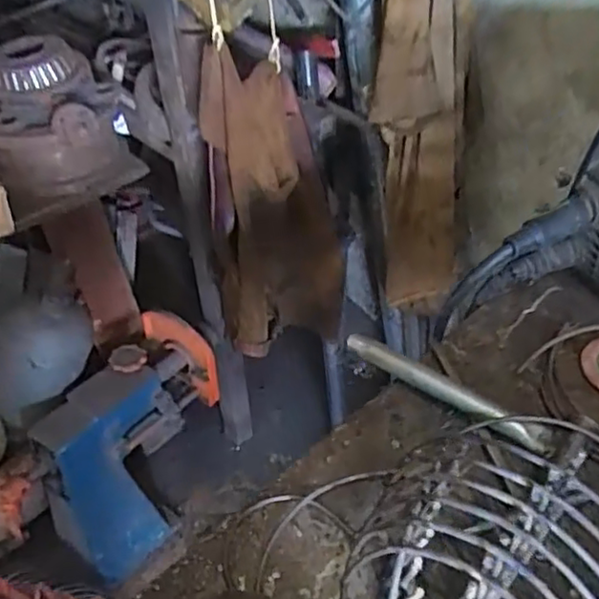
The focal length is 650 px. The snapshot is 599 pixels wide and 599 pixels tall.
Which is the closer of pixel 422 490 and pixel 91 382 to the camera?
pixel 422 490

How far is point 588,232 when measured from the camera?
2.238ft

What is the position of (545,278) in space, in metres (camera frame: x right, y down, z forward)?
(0.280, -0.023, 0.716)

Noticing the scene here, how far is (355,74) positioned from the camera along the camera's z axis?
1.224m

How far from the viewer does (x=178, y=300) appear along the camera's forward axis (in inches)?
64.56

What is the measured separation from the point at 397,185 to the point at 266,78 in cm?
30.6

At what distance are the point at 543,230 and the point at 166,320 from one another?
2.884ft

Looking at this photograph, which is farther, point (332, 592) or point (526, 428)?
point (526, 428)

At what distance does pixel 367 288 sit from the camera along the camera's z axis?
1636mm

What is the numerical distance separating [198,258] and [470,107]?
0.617 m

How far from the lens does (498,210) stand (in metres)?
1.205

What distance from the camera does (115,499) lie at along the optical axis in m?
1.279

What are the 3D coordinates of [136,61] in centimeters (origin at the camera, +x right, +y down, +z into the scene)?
(-27.8, -40.8, 123.0)

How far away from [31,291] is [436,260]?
78.3cm

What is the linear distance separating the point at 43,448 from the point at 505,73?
3.319 feet

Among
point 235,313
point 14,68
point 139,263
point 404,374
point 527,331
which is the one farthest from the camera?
point 139,263

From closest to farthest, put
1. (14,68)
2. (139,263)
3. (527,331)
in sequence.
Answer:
(527,331), (14,68), (139,263)

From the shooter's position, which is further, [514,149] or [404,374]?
[514,149]

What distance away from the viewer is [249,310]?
118.3 centimetres

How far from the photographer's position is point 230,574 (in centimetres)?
48.8

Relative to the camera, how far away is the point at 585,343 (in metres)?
0.658

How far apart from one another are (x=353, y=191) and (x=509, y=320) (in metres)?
0.765

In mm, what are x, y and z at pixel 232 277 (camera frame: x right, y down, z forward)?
(-111, -33, 1150)
